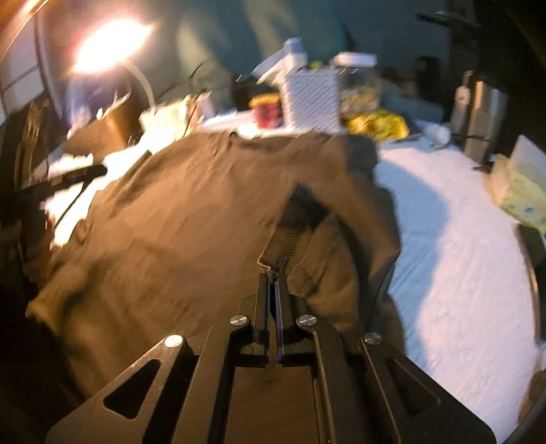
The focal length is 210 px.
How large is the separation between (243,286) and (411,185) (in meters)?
0.227

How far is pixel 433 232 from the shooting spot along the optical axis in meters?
0.170

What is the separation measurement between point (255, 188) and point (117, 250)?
0.628 feet

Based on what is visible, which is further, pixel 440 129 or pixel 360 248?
pixel 440 129

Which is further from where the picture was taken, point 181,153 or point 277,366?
point 181,153

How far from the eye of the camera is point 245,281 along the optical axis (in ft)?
0.551

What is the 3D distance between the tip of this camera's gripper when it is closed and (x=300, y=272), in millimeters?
41

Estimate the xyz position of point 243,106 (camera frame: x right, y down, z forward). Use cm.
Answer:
(-5.9, -25.0, 40.0)

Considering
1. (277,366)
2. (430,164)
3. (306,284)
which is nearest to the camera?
(277,366)

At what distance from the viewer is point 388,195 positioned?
0.609 feet

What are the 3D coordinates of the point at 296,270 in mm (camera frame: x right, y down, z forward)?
(21, 38, 165)

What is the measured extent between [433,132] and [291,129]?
0.267m

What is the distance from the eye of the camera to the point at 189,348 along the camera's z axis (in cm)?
6.3

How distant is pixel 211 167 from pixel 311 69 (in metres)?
0.244

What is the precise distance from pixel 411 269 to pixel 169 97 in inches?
25.31

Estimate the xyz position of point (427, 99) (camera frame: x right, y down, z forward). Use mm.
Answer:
(433, -342, 383)

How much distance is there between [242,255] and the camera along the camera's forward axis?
0.187 meters

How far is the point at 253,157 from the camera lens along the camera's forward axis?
0.975 ft

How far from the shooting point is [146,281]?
179 millimetres

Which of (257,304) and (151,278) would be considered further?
(151,278)

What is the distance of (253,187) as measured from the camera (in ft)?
0.824

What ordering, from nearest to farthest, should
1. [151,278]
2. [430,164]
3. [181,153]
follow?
[151,278], [430,164], [181,153]

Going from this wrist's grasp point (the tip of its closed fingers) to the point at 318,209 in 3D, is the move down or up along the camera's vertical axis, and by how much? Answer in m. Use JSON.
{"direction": "up", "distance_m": 0.049}

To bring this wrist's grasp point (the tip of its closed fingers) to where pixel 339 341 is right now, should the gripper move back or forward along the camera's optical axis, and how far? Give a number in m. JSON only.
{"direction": "back", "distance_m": 0.067}

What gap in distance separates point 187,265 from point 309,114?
29.9 cm

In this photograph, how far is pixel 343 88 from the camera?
0.272 metres

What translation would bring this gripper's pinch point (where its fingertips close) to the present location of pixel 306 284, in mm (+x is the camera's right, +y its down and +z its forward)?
(26, 10, 25)
